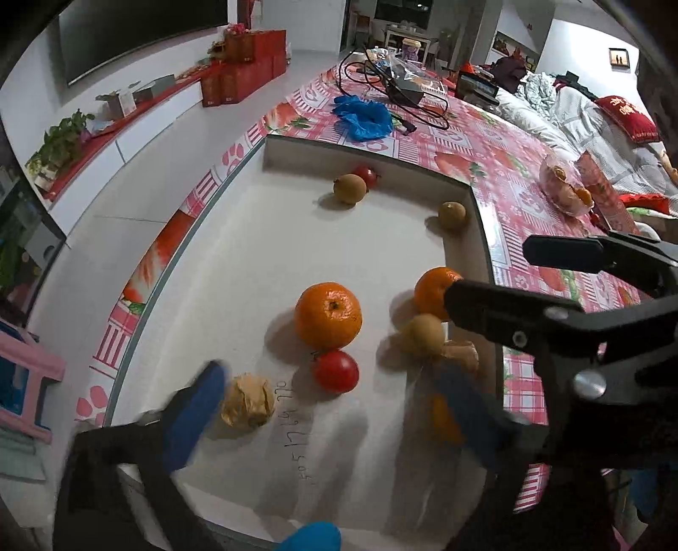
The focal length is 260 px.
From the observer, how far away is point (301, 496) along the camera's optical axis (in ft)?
0.360

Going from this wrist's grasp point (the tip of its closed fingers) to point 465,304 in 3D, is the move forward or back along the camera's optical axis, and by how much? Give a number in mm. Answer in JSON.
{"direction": "back", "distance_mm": 47}

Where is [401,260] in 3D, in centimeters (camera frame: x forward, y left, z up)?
(19.7, -5.3, 2.2)

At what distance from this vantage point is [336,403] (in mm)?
140

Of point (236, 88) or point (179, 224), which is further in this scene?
point (236, 88)

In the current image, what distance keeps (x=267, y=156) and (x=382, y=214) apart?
128 millimetres

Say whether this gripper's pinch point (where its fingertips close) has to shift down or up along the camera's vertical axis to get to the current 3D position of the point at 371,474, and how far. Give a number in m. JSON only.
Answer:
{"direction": "down", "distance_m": 0.070}

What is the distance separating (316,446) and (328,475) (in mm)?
19

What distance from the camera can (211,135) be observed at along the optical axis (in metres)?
1.262

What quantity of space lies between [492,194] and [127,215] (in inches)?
52.26

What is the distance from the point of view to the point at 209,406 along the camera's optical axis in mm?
83

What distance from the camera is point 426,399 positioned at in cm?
14.5

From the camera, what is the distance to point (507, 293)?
66 millimetres

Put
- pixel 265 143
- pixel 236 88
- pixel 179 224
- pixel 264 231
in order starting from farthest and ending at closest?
pixel 236 88
pixel 265 143
pixel 264 231
pixel 179 224

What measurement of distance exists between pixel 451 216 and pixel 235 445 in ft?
0.775

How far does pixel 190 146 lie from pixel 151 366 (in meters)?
1.539

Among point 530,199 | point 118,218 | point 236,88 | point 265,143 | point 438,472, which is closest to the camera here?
point 438,472

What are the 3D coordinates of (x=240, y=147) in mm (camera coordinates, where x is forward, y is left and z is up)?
(223, 92, 142)

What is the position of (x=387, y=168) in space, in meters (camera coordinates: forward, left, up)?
(0.224, -0.052, 0.114)

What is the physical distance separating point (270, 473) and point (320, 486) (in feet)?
0.095

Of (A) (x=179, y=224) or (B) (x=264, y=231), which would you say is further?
(B) (x=264, y=231)

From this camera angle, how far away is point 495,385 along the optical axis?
0.124 metres

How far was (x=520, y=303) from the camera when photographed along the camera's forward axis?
6.1cm

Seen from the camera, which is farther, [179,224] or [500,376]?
[179,224]

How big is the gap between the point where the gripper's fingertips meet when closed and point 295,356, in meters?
0.031

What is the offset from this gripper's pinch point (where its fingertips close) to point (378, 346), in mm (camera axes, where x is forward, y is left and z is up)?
(30, -29, -1)

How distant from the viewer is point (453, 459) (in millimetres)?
125
